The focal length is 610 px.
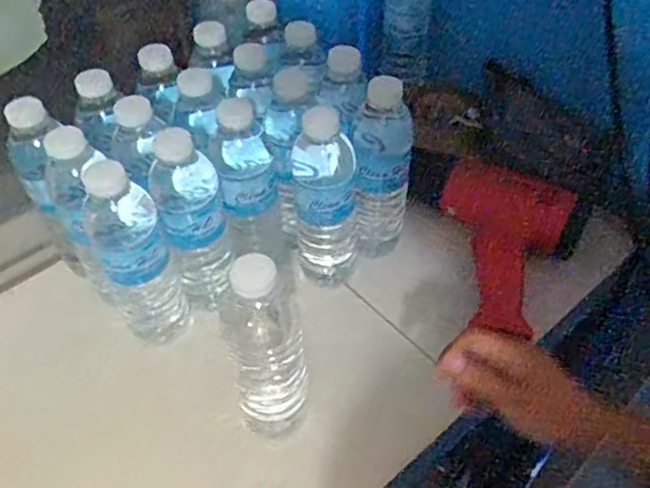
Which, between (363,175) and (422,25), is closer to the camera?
(363,175)

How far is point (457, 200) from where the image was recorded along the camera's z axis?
660mm

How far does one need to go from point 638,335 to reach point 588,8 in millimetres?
278

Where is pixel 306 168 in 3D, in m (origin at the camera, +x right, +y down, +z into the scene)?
(-0.018, -0.075, 0.599)

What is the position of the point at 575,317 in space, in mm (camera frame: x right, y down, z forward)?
(236, 70, 571)

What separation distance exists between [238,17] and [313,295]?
32.8cm

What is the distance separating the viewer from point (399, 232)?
2.198ft

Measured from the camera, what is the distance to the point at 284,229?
2.133 ft

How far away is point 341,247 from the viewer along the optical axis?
25.56 inches

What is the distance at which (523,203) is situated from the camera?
2.123 feet

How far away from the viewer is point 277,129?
24.75 inches

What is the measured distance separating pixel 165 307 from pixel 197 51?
0.26 m

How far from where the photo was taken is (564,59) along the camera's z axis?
58.5cm

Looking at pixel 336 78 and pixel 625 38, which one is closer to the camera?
pixel 625 38

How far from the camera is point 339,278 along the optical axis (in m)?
0.63

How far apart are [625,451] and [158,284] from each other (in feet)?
1.39

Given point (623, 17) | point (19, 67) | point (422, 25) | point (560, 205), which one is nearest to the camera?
point (623, 17)

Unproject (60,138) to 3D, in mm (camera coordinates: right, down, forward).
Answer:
(-222, -89, 509)

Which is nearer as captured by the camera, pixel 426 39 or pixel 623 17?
pixel 623 17

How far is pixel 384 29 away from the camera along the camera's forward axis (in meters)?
0.78

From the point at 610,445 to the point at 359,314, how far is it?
263 millimetres

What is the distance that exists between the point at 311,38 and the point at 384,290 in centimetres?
27.6

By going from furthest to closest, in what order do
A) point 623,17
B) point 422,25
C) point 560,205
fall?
point 422,25
point 560,205
point 623,17
